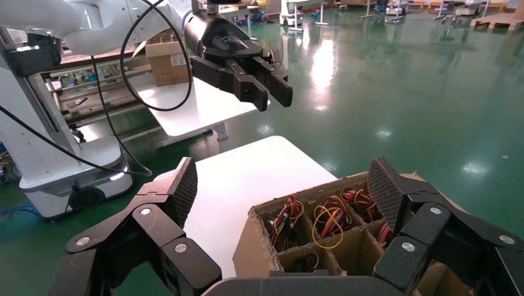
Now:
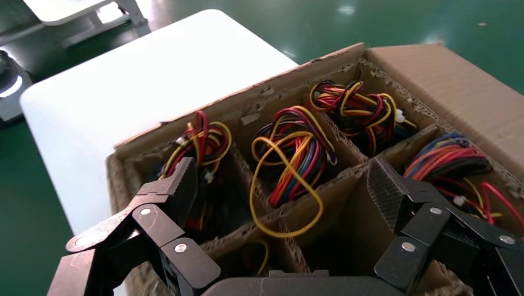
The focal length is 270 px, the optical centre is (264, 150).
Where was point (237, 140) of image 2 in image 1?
[306, 210]
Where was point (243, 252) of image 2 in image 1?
[307, 257]
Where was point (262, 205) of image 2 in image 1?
[317, 236]
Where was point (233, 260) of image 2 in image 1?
[302, 260]
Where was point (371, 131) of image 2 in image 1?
[368, 210]
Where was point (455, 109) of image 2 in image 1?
hidden
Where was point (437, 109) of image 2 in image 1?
hidden
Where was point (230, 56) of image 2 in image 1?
[290, 168]
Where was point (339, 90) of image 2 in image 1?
[353, 192]
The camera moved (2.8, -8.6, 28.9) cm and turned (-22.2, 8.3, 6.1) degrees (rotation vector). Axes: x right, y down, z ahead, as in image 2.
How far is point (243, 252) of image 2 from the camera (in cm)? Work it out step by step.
Same point in image 1: (307, 257)
Lens distortion: small
Without the rotation = (307, 257) rotated by (22.2, -8.3, -6.1) degrees = (270, 144)
Shift in y = 144 − 252 = -108 px
Pixels from centre = 144 − 150 = -6 px
Depth = (focal length × move down − pixels from centre × move ahead) ÷ shift = (270 × (-8.6) − (-6) × 28.9) ÷ (-108) = (-2322 − (-173.4)) ÷ (-108) = -2148.6 ÷ (-108) = 19.9 cm
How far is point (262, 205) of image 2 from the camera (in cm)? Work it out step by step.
Same point in image 1: (317, 236)
Lens distortion: small
Without the rotation = (317, 236) rotated by (22.2, -8.3, -6.1) degrees = (278, 124)
Shift in y = 124 − 205 = -81 px
Pixels from centre = 124 − 150 = -26 px
Depth = (focal length × move down − pixels from centre × move ahead) ÷ shift = (270 × (-8.6) − (-26) × 28.9) ÷ (-81) = (-2322 − (-751.4)) ÷ (-81) = -1570.6 ÷ (-81) = 19.4 cm
